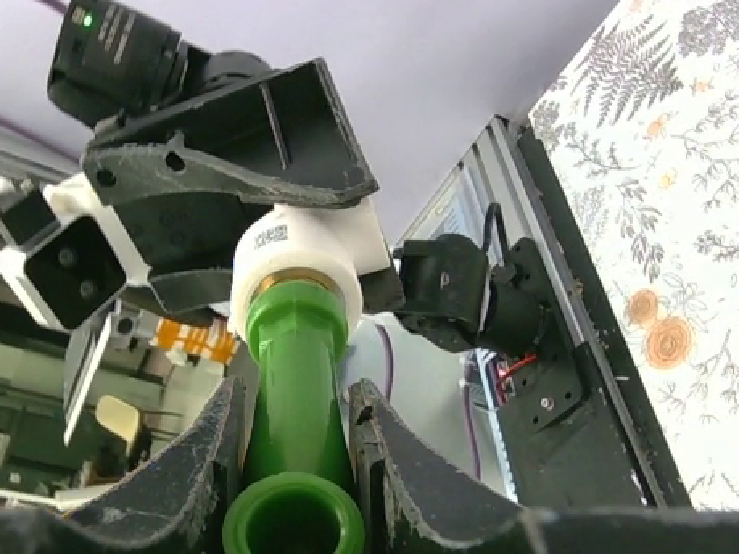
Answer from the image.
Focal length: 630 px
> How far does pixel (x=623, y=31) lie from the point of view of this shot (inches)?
Roughly 25.1 inches.
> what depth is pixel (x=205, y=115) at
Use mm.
I'd estimate 236 millimeters.
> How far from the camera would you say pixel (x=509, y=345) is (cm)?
57.2 centimeters or so.
